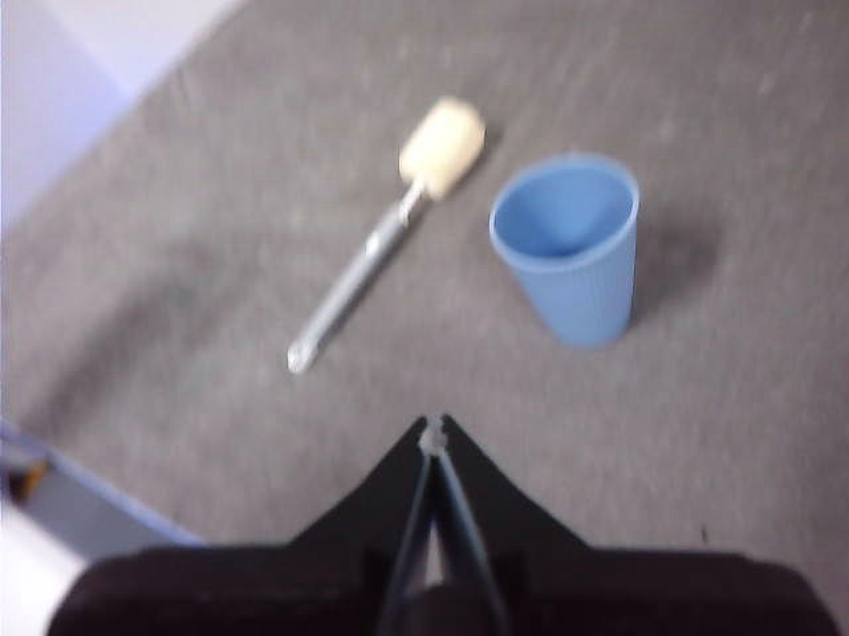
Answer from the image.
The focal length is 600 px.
Q: Relative to my fingertips, how far to the side is the blue ribbed cup in mm?
A: Estimate: 83 mm to the right.
Q: Along the gripper's axis, how far is the brush handle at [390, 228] ahead of the jaws in mm?
A: Roughly 387 mm ahead of the tips.
Q: After a 500 mm push forward along its pointing axis, is the end effector still shy of the blue ribbed cup? True or false?
A: false
Q: Is the gripper lined up with the brush handle to within 40 mm? True or false?
A: false
